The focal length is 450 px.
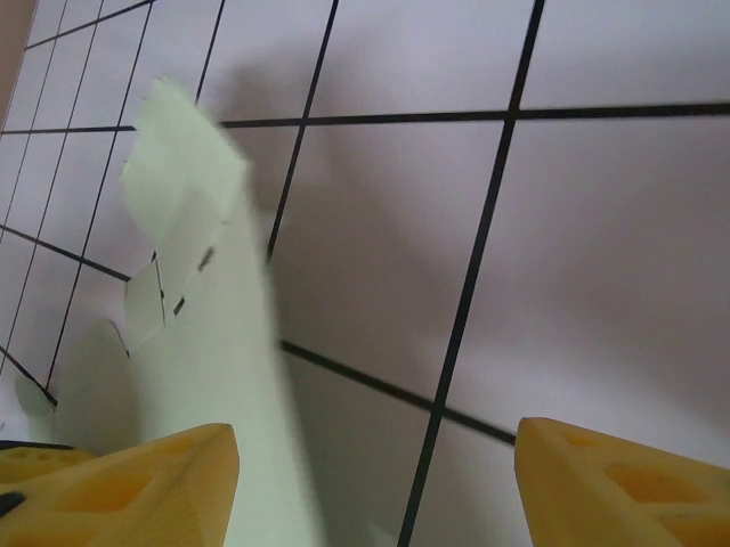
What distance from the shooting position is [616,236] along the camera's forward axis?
0.410 ft

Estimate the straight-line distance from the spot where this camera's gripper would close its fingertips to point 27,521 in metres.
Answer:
0.058

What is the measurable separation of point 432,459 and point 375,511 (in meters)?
0.029

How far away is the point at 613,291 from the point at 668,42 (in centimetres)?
7.2

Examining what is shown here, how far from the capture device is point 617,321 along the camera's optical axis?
0.121 metres

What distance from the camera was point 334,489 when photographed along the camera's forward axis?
166 millimetres

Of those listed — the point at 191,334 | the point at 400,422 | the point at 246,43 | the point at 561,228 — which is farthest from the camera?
the point at 246,43

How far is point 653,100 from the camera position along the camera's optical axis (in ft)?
0.410

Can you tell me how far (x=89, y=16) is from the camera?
40.7 cm

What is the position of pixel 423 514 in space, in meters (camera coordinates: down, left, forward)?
(0.076, -0.019, 0.144)

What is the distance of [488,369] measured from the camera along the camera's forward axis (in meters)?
0.140

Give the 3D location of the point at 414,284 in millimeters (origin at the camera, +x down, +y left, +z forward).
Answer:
(2, -18, 161)

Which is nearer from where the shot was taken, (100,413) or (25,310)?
(100,413)

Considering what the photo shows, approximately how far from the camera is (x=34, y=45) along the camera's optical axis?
1.619 ft

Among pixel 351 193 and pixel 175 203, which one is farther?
pixel 175 203

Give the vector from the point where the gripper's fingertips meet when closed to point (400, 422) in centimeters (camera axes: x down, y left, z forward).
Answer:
(1.5, -1.0, 6.1)

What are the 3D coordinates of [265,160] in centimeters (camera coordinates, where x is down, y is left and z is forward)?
(-5.8, 4.9, 22.2)

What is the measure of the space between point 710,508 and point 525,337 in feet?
0.255

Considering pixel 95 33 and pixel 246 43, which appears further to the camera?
pixel 95 33

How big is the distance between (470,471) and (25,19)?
0.694m

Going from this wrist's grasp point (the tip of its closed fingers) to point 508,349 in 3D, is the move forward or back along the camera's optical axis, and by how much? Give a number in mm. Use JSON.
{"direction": "forward", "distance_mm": 44}

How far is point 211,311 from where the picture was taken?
22.2 cm

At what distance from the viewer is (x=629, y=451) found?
7.3cm

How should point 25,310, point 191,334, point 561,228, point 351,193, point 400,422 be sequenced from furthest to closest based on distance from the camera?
point 25,310 → point 191,334 → point 351,193 → point 400,422 → point 561,228

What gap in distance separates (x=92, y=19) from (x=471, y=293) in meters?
0.444

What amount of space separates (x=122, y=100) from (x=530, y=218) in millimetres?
324

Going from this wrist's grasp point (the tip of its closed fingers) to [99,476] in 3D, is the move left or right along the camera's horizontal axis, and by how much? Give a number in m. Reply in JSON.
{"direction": "left", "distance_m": 0.044}
